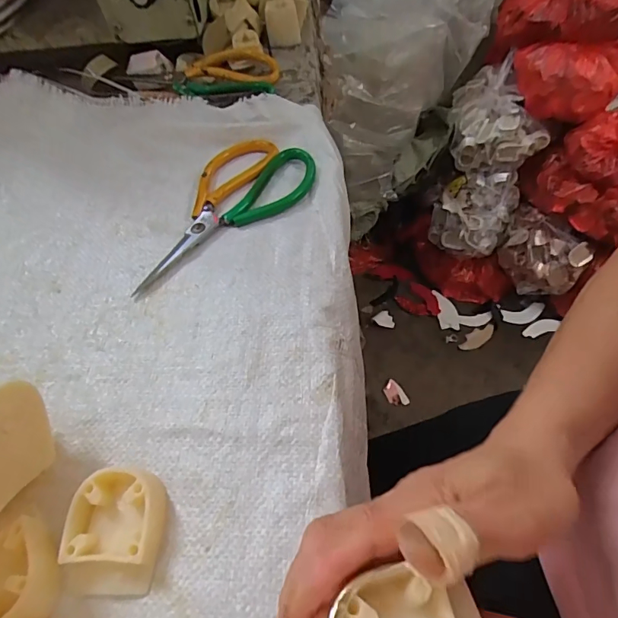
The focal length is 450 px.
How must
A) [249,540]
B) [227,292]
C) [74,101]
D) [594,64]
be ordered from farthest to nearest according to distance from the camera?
[594,64] > [74,101] > [227,292] > [249,540]

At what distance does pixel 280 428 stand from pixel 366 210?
0.805 meters

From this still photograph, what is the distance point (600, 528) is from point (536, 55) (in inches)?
40.03

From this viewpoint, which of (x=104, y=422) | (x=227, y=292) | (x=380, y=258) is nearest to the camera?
(x=104, y=422)

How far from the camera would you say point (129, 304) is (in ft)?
1.140

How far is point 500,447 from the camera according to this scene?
209mm

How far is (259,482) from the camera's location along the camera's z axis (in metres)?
0.264

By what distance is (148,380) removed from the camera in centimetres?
30.7

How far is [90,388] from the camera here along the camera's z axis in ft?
1.010

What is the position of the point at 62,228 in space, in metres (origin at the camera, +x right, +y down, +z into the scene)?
(-0.223, -0.073, 0.406)

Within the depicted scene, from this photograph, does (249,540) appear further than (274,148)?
No

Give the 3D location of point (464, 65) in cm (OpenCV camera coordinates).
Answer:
(34.6, -54.1, 100.0)

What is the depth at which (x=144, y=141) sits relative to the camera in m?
0.448

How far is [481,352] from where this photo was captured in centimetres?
109.3

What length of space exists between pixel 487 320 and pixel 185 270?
0.955 metres

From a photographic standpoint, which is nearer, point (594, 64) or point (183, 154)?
point (183, 154)

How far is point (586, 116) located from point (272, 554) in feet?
3.494

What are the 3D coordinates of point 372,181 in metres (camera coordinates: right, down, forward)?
(0.141, -0.282, 0.996)

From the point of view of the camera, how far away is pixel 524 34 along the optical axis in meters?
0.953

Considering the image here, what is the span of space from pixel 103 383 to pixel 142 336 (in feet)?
0.139

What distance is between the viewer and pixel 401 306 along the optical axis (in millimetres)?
1159

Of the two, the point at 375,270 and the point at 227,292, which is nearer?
the point at 227,292

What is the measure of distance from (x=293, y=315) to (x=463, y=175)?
35.17 inches
